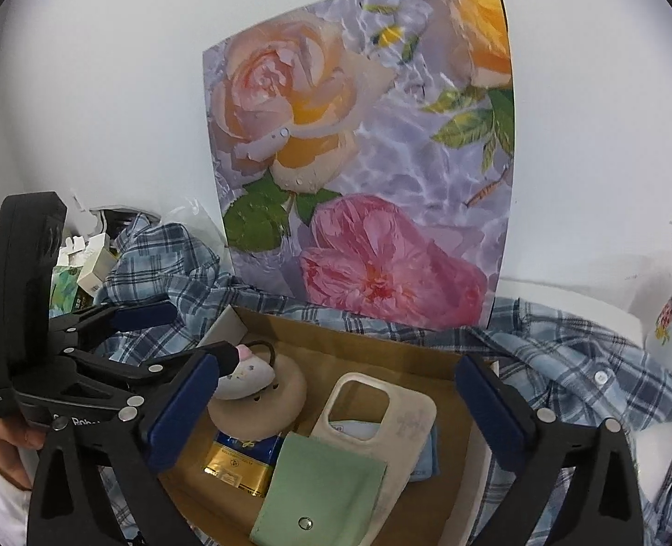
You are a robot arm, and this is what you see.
Estimate how far from the lens the flower poster at (363, 157) is.
Answer: 8.2 in
Find the distance between the gold-blue packet at (239, 461) and the camera.
Answer: 6.6 in
What is the depth value of the cream phone case at (395, 416)?
Answer: 6.3 in
Relative to the camera, is the green pouch at (327, 494) farther off than the cardboard box at (382, 346)? True or false?
Answer: false
Depth estimate for the surface at (445, 110), please.
Answer: 6.4 in
What depth would a depth sensor at the camera report for the surface at (549, 333)?
Answer: 7.6 in
Range to the surface at (263, 51)?
Answer: 7.7 in
